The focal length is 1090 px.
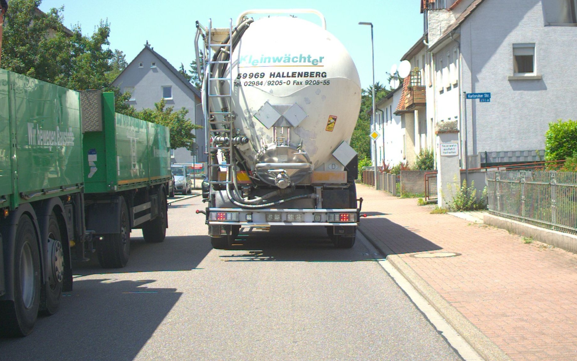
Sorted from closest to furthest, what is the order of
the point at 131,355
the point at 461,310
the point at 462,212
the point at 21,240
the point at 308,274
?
the point at 131,355 < the point at 21,240 < the point at 461,310 < the point at 308,274 < the point at 462,212

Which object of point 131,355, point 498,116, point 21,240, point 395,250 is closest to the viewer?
point 131,355

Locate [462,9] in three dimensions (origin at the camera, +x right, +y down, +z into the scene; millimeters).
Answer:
(8464, -8279, 53091)

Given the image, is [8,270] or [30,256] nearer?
[8,270]

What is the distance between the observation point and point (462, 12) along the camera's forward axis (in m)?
53.1

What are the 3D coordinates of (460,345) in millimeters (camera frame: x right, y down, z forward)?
(1434, 1360, 9081)

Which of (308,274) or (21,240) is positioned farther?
(308,274)

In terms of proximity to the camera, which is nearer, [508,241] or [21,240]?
[21,240]

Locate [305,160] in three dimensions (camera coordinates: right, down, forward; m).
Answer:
(0.25, -0.30, 16.24)

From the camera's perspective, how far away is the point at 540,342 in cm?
887

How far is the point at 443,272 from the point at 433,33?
4027cm

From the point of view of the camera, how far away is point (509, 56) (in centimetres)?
4483

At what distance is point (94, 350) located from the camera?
345 inches

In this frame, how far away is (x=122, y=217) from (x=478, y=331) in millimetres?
7558

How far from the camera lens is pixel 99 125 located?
1295 cm

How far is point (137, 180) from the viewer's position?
1606 centimetres

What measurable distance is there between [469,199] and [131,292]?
58.7ft

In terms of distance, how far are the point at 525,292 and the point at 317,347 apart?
4.03 meters

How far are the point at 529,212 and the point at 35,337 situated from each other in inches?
499

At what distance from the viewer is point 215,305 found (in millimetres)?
11459

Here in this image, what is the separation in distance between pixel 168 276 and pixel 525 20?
109 feet

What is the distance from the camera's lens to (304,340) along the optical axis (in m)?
9.24

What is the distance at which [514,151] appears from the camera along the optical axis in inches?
1631
